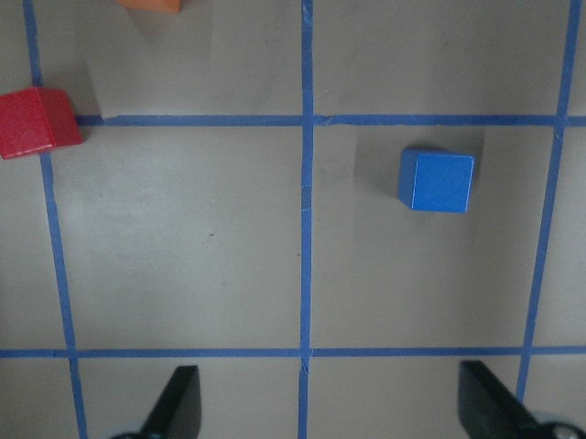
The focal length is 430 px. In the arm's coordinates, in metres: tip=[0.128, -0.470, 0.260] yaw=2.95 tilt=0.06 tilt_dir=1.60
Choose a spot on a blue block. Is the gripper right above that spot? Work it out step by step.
Blue block: pixel (436, 176)
Where the gripper would land: (303, 232)
Gap right in the image: about 0.112 m
Gap up in the image: about 0.057 m
Image right, in the arm's axes = (cos(yaw), sin(yaw)) = (cos(2.95), sin(2.95)) = (-0.982, 0.190)
Image up, in the arm's axes = (-sin(yaw), cos(yaw)) = (-0.190, -0.982)
Move = gap right * image right + gap up * image up = 0.112 * (-0.982, 0.190) + 0.057 * (-0.190, -0.982) = (-0.121, -0.035) m
New position = tip + move = (0.128, -0.470) + (-0.121, -0.035) = (0.007, -0.505) m
Length of the move = sqrt((-0.121)^2 + (-0.035)^2) = 0.126 m
Lined up (within 0.02 m)? 0.126 >= 0.02, so no
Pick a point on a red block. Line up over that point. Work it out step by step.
Red block: pixel (37, 119)
Where the gripper would land: (303, 232)
Gap right in the image: about -0.217 m
Gap up in the image: about 0.111 m
Image right, in the arm's axes = (cos(yaw), sin(yaw)) = (cos(2.95), sin(2.95)) = (-0.982, 0.190)
Image up, in the arm's axes = (-sin(yaw), cos(yaw)) = (-0.190, -0.982)
Move = gap right * image right + gap up * image up = -0.217 * (-0.982, 0.190) + 0.111 * (-0.190, -0.982) = (0.192, -0.150) m
New position = tip + move = (0.128, -0.470) + (0.192, -0.150) = (0.320, -0.620) m
Length of the move = sqrt(0.192^2 + (-0.150)^2) = 0.244 m
Lined up already (within 0.02 m)? 0.244 >= 0.02, so no
